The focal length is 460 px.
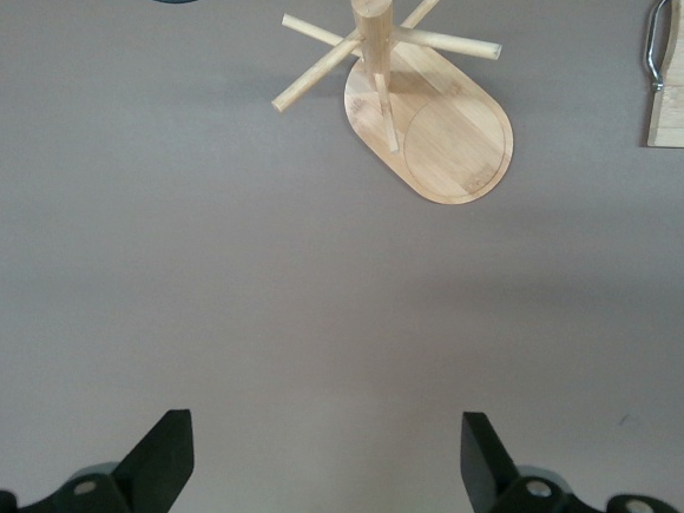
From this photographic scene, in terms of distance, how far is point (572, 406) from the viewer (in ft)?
1.977

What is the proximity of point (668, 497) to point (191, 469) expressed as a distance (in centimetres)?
73.6

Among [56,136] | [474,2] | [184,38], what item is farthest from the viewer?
[56,136]

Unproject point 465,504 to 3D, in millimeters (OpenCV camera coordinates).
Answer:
(179, 359, 646)

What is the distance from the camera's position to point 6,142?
59.9 centimetres

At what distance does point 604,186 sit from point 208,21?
0.516 metres

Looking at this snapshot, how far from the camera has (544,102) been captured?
0.533m

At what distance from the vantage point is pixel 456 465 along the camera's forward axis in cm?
63.4

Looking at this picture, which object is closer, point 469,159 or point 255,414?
point 469,159

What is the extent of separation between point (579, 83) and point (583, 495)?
55.6 cm

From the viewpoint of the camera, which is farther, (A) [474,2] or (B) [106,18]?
(B) [106,18]

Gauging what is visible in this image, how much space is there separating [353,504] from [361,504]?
0.012 metres

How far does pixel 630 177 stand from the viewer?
1.773ft

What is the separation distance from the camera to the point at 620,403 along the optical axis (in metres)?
0.596

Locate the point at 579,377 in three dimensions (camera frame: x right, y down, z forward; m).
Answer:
(0.317, 0.162, 0.594)

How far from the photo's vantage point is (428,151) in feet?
1.792

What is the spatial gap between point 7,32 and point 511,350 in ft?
2.450

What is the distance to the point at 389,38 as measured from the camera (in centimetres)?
32.7

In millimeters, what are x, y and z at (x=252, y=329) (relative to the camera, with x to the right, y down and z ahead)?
(-120, 99, 621)

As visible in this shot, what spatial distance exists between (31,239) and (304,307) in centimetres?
38.0

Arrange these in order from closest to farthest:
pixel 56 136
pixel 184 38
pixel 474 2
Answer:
pixel 474 2 < pixel 184 38 < pixel 56 136

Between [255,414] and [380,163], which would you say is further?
[255,414]

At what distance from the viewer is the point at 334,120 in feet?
1.835
